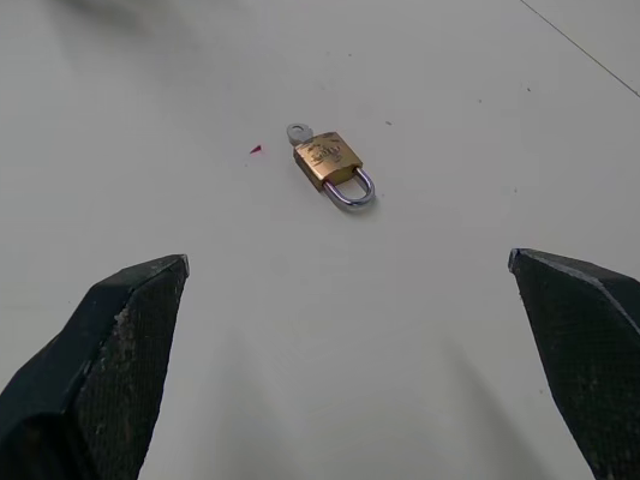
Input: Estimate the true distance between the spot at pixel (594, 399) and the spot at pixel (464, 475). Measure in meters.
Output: It's about 0.079 m.
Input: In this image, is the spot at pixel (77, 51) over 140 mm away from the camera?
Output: Yes.
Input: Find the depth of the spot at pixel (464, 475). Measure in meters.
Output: It's about 0.140 m away.
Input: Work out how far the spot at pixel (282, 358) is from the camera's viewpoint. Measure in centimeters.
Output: I'd say 16.3 cm.
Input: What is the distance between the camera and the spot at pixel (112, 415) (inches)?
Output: Depth: 2.6 in.
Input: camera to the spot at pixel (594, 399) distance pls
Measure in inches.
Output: 3.0 in.
